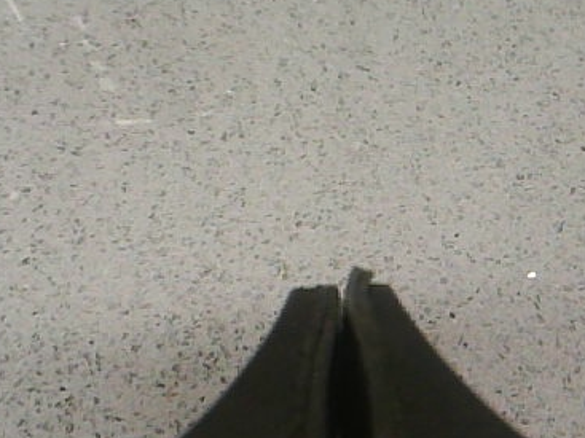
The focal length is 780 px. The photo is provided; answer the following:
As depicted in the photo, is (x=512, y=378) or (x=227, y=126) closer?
(x=512, y=378)

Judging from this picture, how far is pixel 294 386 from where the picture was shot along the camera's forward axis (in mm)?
88

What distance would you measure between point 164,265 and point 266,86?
0.292 feet

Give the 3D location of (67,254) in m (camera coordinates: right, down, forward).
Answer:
(-0.085, 0.013, 0.305)

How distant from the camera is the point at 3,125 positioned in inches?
12.94

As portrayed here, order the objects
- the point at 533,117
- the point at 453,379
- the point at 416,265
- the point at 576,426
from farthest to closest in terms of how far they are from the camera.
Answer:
the point at 533,117 → the point at 416,265 → the point at 576,426 → the point at 453,379

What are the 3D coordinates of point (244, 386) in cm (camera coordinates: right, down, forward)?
(-0.5, 1.8, 8.9)

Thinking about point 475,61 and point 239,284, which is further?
point 475,61

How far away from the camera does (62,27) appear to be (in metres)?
0.348

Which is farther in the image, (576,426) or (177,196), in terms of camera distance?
(177,196)

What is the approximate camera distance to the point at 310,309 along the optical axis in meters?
0.111

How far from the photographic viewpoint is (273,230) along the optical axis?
30.6 cm

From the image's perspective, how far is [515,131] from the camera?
0.324 m

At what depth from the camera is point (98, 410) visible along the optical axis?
282 mm

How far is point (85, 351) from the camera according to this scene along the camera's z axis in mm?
290

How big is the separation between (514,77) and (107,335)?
0.198 m

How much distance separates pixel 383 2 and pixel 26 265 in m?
0.189

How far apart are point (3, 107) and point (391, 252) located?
172 millimetres

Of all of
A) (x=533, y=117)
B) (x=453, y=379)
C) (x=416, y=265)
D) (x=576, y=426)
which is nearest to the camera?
(x=453, y=379)

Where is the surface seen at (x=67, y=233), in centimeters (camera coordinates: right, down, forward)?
(-8.6, 0.5, 30.9)

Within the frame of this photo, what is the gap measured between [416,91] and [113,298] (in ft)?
0.492

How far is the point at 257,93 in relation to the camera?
333 mm

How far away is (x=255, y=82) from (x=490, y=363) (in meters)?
0.150
